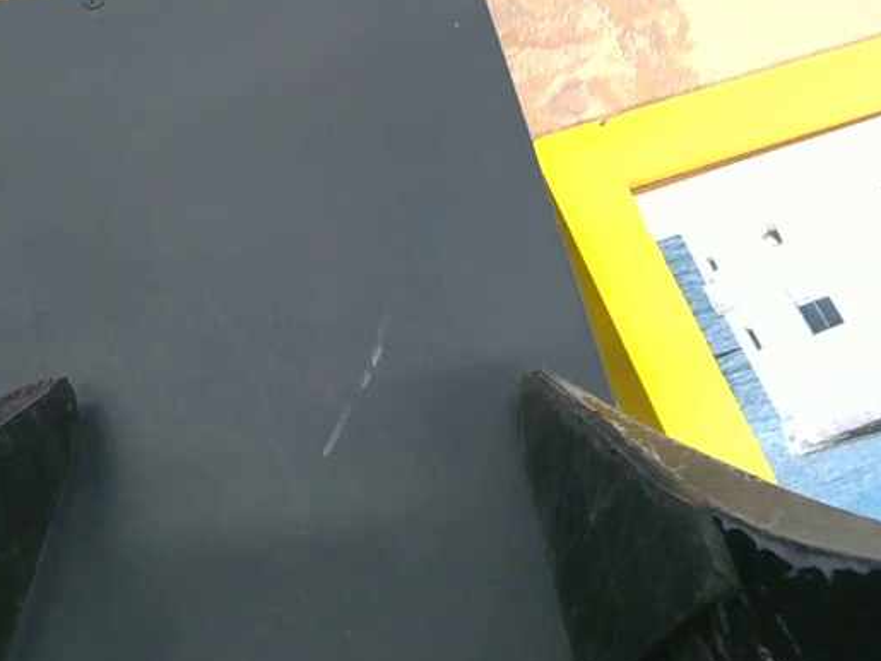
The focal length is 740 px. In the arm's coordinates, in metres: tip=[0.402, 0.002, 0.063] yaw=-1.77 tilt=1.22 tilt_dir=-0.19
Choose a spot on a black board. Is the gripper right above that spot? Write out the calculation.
Black board: pixel (170, 187)
Spot straight below the gripper: (297, 398)
Offset right in the picture ~ -0.031 m
Offset up in the picture ~ 0.049 m
Picture right, in the arm's axes = (cos(yaw), sin(yaw)) = (cos(-1.77), sin(-1.77)) = (-0.198, -0.980)
Picture up, in the arm's axes = (-sin(yaw), cos(yaw)) = (0.980, -0.198)
Move = offset right * picture right + offset up * picture up = -0.031 * (-0.198, -0.980) + 0.049 * (0.980, -0.198) = (0.054, 0.021) m
New position = tip + move = (0.402, 0.002) + (0.054, 0.021) = (0.456, 0.023) m
Distance to move = sqrt(0.054**2 + 0.021**2) = 0.058 m
Lined up (within 0.02 m)? 0.058 >= 0.02, so no
